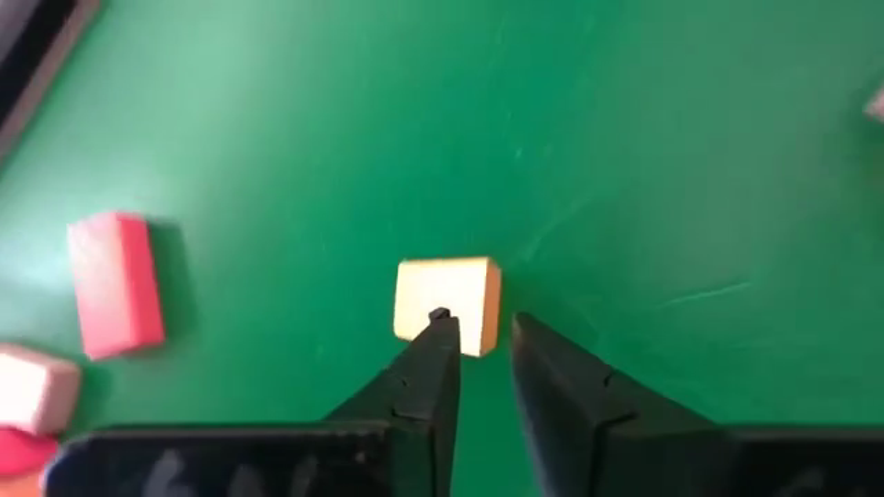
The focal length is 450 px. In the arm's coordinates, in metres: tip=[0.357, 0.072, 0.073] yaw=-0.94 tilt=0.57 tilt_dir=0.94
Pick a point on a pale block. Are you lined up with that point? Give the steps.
Pale block: pixel (33, 390)
Where the gripper would land: (508, 334)
Error right in the picture ~ -0.232 m
Error up in the picture ~ -0.026 m
Picture right, in the arm's axes = (cos(yaw), sin(yaw)) = (cos(-0.94), sin(-0.94)) = (0.590, -0.808)
Picture up, in the arm's axes = (-sin(yaw), cos(yaw)) = (0.808, 0.590)
Move = error right * picture right + error up * picture up = -0.232 * (0.590, -0.808) + (-0.026) * (0.808, 0.590) = (-0.158, 0.172) m
Goal = tip + move = (0.357, 0.072) + (-0.158, 0.172) = (0.199, 0.244) m
Length of the move = sqrt((-0.158)**2 + 0.172**2) = 0.234 m
Lined up (within 0.02 m)? 0.234 >= 0.02, so no
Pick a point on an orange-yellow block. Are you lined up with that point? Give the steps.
Orange-yellow block: pixel (448, 303)
Where the gripper would land: (508, 334)
Error right in the picture ~ -0.019 m
Error up in the picture ~ 0.011 m
Picture right, in the arm's axes = (cos(yaw), sin(yaw)) = (cos(-0.94), sin(-0.94)) = (0.590, -0.808)
Picture up, in the arm's axes = (-sin(yaw), cos(yaw)) = (0.808, 0.590)
Move = error right * picture right + error up * picture up = -0.019 * (0.590, -0.808) + 0.011 * (0.808, 0.590) = (-0.002, 0.022) m
Goal = tip + move = (0.357, 0.072) + (-0.002, 0.022) = (0.355, 0.094) m
Length of the move = sqrt((-0.002)**2 + 0.022**2) = 0.022 m
Lined up (within 0.02 m)? 0.022 >= 0.02, so no
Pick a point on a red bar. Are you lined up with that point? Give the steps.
Red bar: pixel (116, 282)
Where the gripper would land: (508, 334)
Error right in the picture ~ -0.182 m
Error up in the picture ~ 0.025 m
Picture right, in the arm's axes = (cos(yaw), sin(yaw)) = (cos(-0.94), sin(-0.94)) = (0.590, -0.808)
Picture up, in the arm's axes = (-sin(yaw), cos(yaw)) = (0.808, 0.590)
Move = error right * picture right + error up * picture up = -0.182 * (0.590, -0.808) + 0.025 * (0.808, 0.590) = (-0.087, 0.162) m
Goal = tip + move = (0.357, 0.072) + (-0.087, 0.162) = (0.270, 0.234) m
Length of the move = sqrt((-0.087)**2 + 0.162**2) = 0.184 m
Lined up (within 0.02 m)? 0.184 >= 0.02, so no
